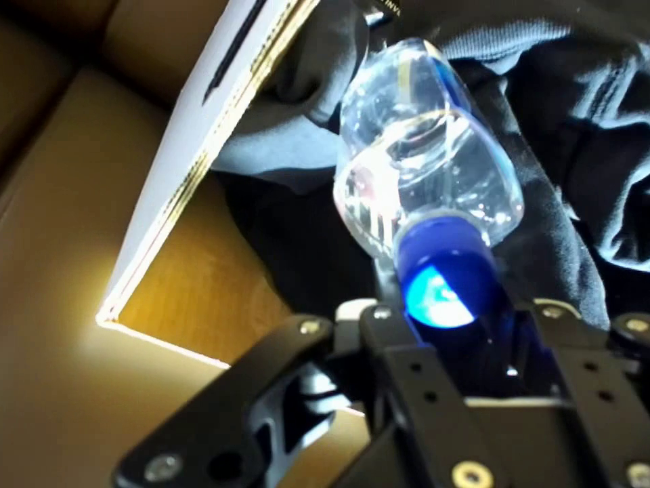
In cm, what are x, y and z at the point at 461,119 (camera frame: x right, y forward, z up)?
(4.8, 17.1, 4.3)

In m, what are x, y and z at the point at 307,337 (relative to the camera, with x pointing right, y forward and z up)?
(-0.004, 0.115, -0.022)

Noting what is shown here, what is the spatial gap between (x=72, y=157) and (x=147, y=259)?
16.0 cm

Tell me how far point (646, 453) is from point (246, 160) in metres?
0.254

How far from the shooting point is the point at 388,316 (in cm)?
12.4

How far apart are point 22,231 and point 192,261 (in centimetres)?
9.5

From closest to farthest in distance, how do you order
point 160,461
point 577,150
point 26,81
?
point 160,461 < point 577,150 < point 26,81

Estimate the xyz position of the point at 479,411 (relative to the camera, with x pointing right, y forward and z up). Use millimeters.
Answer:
(29, 92, -32)

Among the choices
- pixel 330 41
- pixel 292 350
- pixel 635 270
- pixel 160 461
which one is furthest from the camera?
pixel 635 270

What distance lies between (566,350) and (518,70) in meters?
0.210

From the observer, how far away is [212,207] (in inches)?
14.70

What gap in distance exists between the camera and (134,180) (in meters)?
0.369

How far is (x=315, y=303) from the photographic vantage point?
34.0 centimetres

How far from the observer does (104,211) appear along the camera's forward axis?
0.333 meters

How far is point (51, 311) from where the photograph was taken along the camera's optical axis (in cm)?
27.4

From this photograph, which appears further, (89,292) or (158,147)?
(158,147)

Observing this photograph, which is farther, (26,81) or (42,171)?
(26,81)

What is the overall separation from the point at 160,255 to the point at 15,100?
0.171m

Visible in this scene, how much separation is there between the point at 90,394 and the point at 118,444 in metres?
0.029

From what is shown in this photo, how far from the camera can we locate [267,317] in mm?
331

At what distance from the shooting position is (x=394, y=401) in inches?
3.54

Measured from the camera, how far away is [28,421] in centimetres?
24.4

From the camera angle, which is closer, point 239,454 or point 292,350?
point 239,454
